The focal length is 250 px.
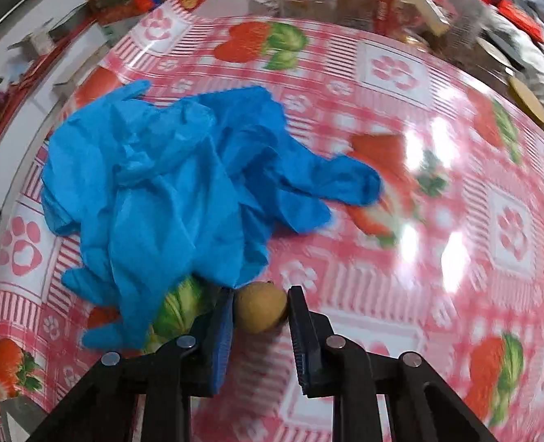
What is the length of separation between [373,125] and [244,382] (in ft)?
0.635

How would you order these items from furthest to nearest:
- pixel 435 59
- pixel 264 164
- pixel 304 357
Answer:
pixel 435 59, pixel 264 164, pixel 304 357

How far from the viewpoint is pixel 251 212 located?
0.426ft

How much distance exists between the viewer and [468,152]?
165mm

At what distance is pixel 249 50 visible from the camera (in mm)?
197

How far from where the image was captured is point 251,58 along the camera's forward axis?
0.194 meters

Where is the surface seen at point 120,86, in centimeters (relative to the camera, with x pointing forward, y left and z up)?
(16.9, 13.2, 12.0)

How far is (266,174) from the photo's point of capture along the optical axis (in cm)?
12.6

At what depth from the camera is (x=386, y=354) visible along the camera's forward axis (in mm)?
122

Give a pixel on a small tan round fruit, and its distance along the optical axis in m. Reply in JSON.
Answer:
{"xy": [261, 306], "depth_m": 0.104}

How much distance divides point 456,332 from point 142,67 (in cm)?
33.6

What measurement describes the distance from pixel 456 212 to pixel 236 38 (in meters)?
0.252

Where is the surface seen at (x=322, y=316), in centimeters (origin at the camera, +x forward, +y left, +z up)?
(9.8, -2.1, -3.9)

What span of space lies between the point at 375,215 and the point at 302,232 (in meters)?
0.051

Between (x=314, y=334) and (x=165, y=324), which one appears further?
(x=165, y=324)

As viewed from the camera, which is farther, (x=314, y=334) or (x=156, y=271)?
(x=156, y=271)

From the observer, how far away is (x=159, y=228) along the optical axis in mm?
112

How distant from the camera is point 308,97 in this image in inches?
7.04
